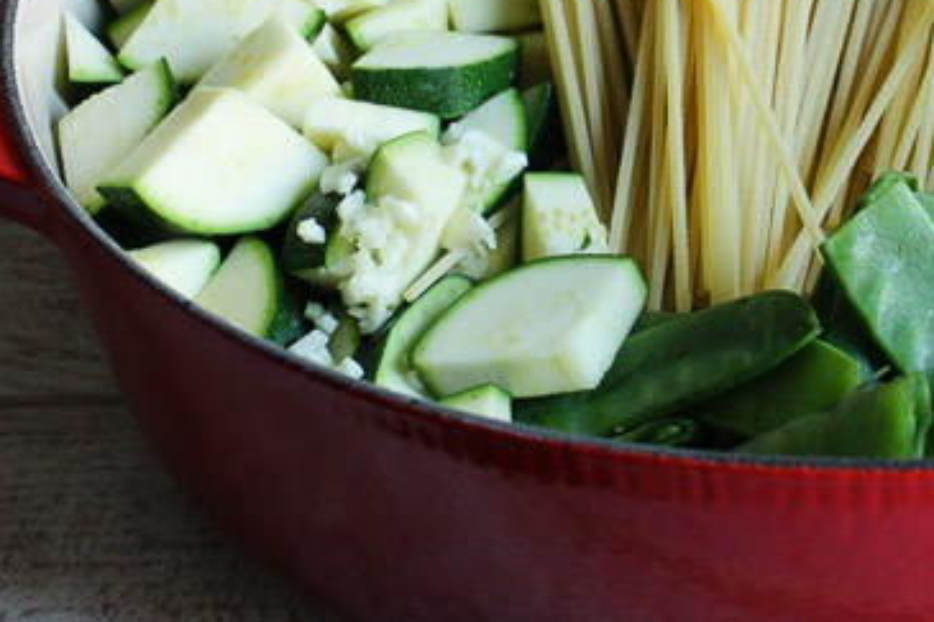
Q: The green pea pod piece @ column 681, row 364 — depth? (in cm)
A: Looks like 55.4cm.
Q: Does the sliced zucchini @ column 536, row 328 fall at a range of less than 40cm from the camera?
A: No
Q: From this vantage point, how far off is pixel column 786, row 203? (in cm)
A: About 60.7cm from the camera.
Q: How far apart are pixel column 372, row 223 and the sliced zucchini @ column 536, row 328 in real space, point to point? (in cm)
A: Looks like 3.7cm.
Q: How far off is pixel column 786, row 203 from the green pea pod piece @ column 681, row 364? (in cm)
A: About 6.1cm apart.
